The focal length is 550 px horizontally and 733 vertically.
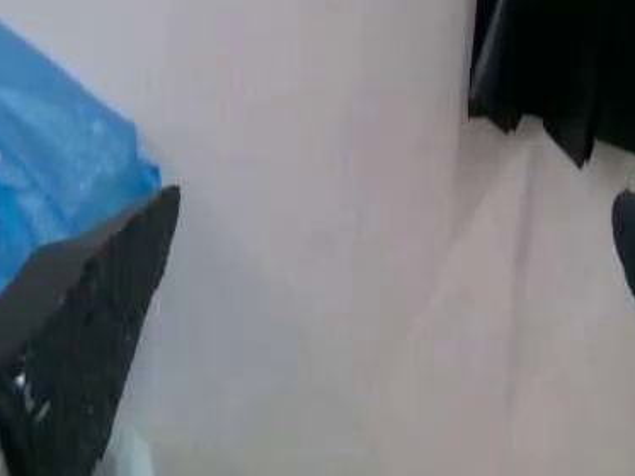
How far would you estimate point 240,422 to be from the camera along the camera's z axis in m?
0.597

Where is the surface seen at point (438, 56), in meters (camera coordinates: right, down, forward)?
(0.113, -0.126, 0.501)

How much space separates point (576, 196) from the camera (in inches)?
21.82

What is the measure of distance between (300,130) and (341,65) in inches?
2.31

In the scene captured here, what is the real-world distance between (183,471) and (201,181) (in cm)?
24.8

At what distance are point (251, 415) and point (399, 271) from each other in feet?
0.642

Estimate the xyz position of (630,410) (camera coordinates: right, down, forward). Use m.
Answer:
(0.372, 0.154, 0.635)

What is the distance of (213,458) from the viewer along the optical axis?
606mm

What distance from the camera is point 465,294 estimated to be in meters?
0.576

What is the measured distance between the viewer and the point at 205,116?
0.504m

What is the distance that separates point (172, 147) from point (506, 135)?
320 mm

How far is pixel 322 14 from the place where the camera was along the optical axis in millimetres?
484

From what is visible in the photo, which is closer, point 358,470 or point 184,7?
point 184,7

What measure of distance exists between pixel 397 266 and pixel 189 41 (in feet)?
0.844

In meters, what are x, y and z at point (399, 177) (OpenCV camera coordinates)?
(0.081, -0.044, 0.533)

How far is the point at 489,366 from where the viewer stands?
1.980 feet

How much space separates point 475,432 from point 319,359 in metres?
0.197

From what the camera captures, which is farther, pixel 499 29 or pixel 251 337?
pixel 251 337

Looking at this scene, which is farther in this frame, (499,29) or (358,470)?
(358,470)

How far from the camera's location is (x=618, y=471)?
65.8 cm

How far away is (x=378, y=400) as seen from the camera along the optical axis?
1.979 ft
